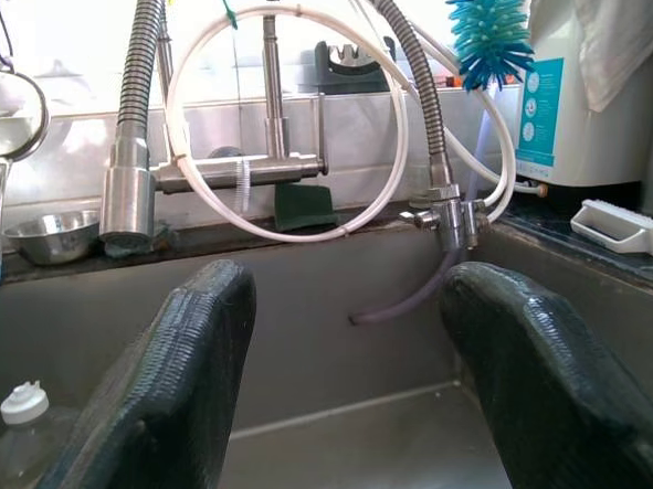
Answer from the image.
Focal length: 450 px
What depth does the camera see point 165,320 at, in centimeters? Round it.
~7 centimeters
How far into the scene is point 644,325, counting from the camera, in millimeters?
~302 millimeters
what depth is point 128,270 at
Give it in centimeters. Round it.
~40 centimeters
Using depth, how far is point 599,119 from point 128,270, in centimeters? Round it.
~45 centimeters
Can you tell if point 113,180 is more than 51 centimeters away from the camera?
no
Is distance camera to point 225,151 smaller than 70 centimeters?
yes
